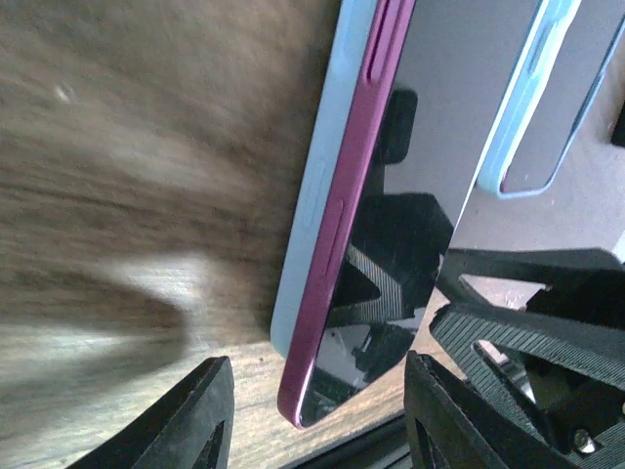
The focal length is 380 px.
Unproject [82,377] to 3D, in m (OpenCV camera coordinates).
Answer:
(-0.051, 0.030, 0.082)

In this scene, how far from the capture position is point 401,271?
11.1cm

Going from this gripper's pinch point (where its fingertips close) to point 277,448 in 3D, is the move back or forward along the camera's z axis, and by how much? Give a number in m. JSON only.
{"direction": "forward", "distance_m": 0.060}

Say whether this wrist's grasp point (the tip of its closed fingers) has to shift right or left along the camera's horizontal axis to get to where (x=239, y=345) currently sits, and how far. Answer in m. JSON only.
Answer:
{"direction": "left", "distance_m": 0.023}

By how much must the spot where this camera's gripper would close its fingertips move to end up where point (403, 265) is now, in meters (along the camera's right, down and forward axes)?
(0.025, -0.027, 0.016)

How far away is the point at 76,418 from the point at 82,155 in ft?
0.199

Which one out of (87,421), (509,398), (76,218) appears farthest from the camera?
(509,398)

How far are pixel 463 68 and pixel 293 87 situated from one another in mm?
42

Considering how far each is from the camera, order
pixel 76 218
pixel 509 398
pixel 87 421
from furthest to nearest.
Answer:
pixel 509 398
pixel 87 421
pixel 76 218

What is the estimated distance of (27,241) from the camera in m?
0.064

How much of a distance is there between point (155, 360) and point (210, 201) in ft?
0.138

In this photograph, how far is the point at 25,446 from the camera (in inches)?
3.16

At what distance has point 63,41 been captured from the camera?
5.6 cm

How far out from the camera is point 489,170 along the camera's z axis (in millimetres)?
153

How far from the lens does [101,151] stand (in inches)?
2.59

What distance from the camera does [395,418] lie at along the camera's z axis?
23.9cm

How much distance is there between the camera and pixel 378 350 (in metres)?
0.121

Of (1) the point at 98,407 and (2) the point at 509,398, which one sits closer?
(1) the point at 98,407

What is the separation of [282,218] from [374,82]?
0.042 meters

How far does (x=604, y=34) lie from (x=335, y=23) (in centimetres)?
14.8

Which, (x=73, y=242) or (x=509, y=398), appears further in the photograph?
(x=509, y=398)

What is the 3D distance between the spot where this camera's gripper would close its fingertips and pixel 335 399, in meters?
0.017

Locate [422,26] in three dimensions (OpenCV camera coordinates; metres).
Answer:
(0.021, -0.041, 0.074)

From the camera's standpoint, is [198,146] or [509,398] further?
[509,398]

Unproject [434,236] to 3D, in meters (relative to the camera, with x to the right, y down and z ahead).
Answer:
(0.037, 0.000, 0.119)

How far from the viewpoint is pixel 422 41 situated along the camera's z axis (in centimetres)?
7.5
